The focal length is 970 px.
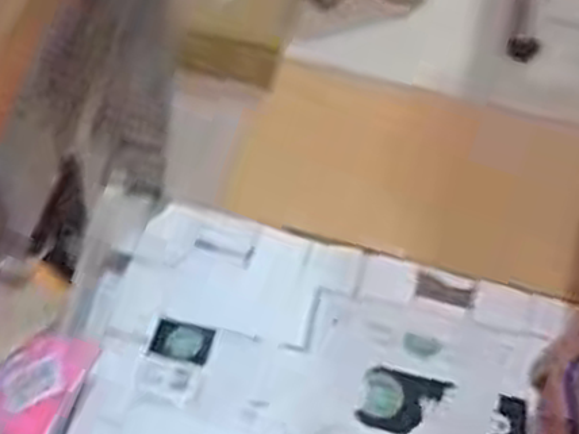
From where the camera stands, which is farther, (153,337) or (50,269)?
(153,337)

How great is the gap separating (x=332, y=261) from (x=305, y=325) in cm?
14.3

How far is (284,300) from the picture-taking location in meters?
1.638

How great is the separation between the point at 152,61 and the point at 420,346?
24.97 inches

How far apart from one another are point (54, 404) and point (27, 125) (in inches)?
12.91

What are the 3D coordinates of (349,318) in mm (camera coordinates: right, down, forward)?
(101, 171, 1641)

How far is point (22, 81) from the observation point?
33.95 inches

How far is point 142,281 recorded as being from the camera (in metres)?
1.593

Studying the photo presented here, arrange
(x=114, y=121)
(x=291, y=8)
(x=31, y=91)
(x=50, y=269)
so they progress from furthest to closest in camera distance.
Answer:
1. (x=291, y=8)
2. (x=114, y=121)
3. (x=50, y=269)
4. (x=31, y=91)

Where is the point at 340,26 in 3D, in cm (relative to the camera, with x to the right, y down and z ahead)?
(10.2, -38.7, 199.6)

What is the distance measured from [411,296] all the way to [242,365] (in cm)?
33.0

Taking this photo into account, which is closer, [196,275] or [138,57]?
[138,57]

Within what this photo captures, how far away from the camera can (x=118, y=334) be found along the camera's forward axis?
5.073 feet

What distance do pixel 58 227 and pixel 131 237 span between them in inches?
18.29

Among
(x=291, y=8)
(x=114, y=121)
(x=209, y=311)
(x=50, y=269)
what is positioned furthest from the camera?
(x=291, y=8)

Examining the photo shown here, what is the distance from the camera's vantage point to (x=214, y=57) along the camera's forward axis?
197.6 centimetres

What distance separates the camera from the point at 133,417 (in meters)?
1.496

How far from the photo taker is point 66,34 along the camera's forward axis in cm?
92.2

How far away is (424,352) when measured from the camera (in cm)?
160.7

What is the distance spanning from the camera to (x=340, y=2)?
199.4 cm

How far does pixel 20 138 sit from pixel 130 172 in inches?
32.29

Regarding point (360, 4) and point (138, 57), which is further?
point (360, 4)

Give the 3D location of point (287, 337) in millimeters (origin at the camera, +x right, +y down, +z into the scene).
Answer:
(-4, 198, 1593)
